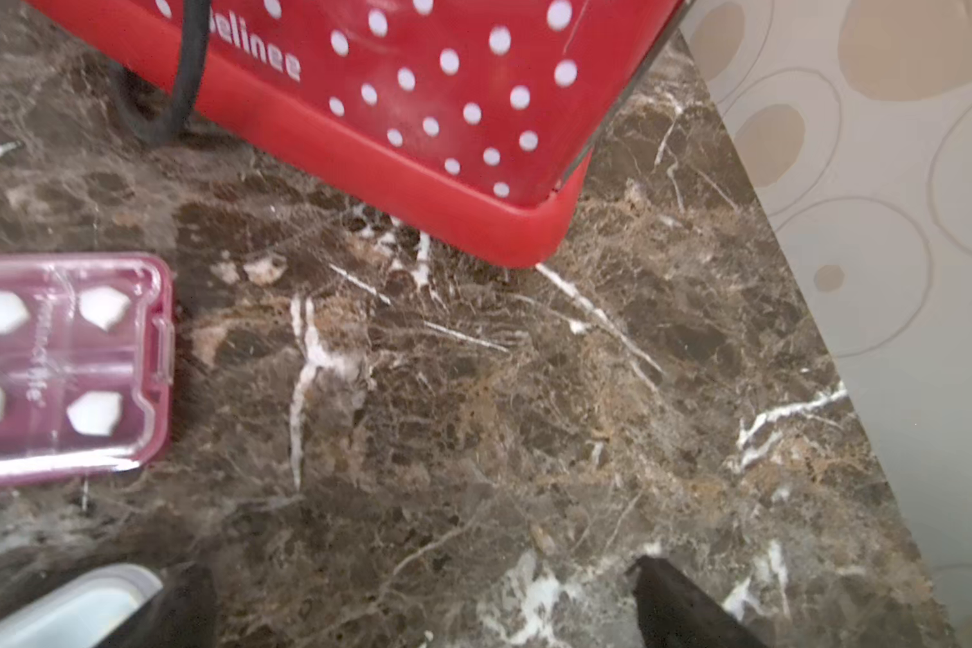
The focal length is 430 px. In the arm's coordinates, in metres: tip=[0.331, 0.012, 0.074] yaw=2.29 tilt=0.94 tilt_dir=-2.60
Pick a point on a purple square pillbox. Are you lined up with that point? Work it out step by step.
Purple square pillbox: pixel (27, 369)
Spot straight below the gripper: (386, 576)
Offset right in the picture ≈ -0.124 m
Offset up in the picture ≈ 0.058 m
Picture right, in the arm's axes = (cos(yaw), sin(yaw)) = (cos(2.29), sin(2.29)) = (-0.659, 0.752)
Picture up, in the arm's axes = (-sin(yaw), cos(yaw)) = (-0.752, -0.659)
Move = offset right × picture right + offset up × picture up = -0.124 × (-0.659, 0.752) + 0.058 × (-0.752, -0.659) = (0.038, -0.131) m
New position = tip + move = (0.331, 0.012) + (0.038, -0.131) = (0.369, -0.119) m
Distance to move = √(0.038² + (-0.131)²) = 0.136 m
Lined up (within 0.02 m)? 0.136 ≥ 0.02, so no
